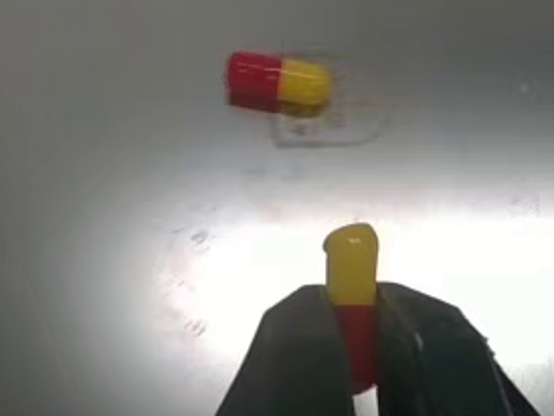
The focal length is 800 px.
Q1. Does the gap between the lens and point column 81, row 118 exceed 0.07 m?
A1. yes

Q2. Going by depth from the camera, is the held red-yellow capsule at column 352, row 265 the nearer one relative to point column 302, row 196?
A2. yes

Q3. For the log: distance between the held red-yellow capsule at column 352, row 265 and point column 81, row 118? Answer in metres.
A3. 0.065 m

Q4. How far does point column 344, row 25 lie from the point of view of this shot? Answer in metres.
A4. 0.151 m

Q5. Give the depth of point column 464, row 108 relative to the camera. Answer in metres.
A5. 0.143 m

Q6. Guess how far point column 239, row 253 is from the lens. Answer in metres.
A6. 0.132 m

